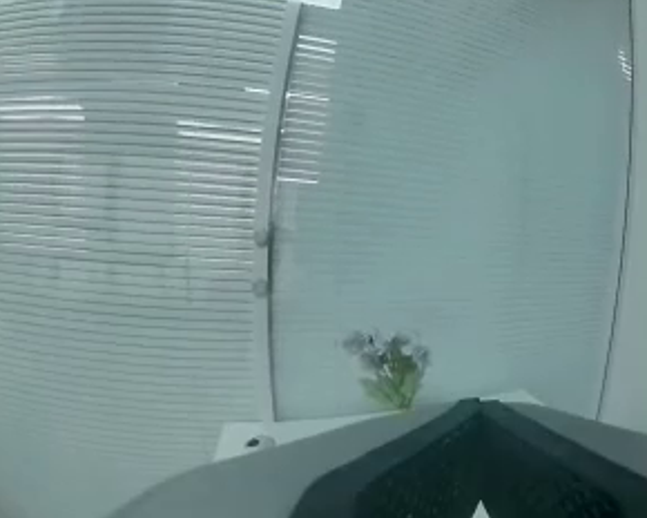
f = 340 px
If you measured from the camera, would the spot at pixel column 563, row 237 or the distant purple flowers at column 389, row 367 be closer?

the distant purple flowers at column 389, row 367

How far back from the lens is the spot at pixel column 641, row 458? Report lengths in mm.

around 46 millimetres

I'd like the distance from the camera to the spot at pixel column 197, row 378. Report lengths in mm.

around 825 millimetres

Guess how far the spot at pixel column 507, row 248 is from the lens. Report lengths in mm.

around 806 millimetres

